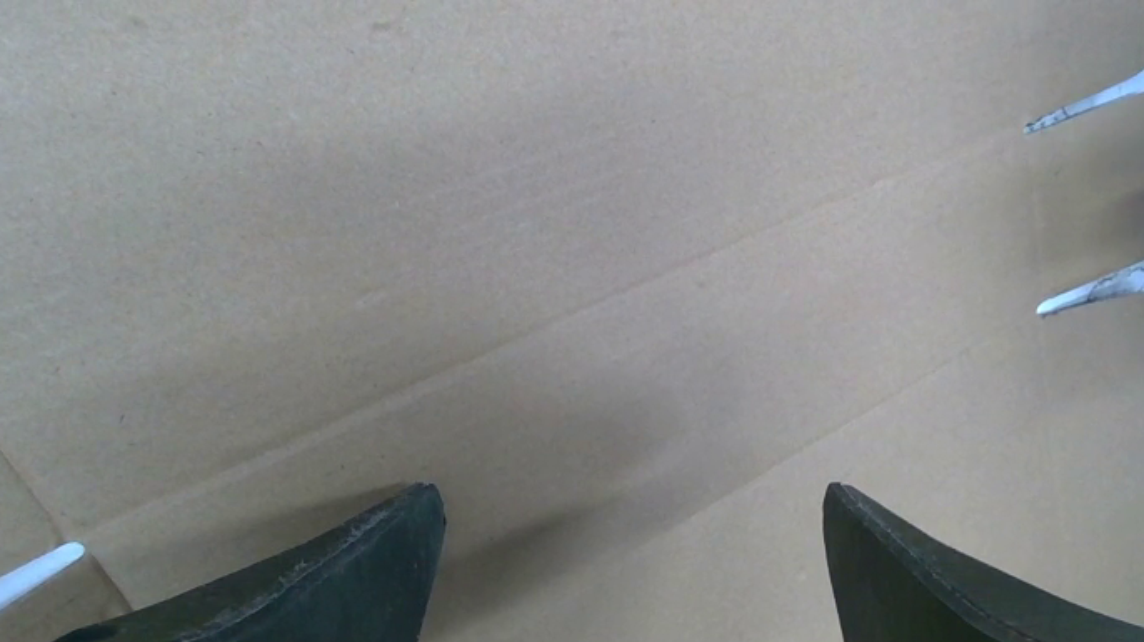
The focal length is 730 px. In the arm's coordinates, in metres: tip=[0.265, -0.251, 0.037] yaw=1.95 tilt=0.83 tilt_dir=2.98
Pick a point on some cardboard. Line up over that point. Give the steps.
Cardboard: at (606, 262)
Where the gripper would land: (583, 472)
Offset right in the image ≈ 0.006 m
Offset up in the image ≈ 0.048 m
Image right, in the arm's axes = (cos(yaw), sin(yaw)) = (cos(1.95), sin(1.95)) = (-0.370, 0.929)
Image up, in the arm's axes = (-sin(yaw), cos(yaw)) = (-0.929, -0.370)
Move = offset right × image right + offset up × image up = 0.006 × (-0.370, 0.929) + 0.048 × (-0.929, -0.370) = (-0.047, -0.012) m
Goal = tip + move = (0.265, -0.251) + (-0.047, -0.012) = (0.218, -0.263) m
Length of the move = √((-0.047)² + (-0.012)²) = 0.049 m
Lined up before moving (within 0.02 m)? 0.049 ≥ 0.02, so no
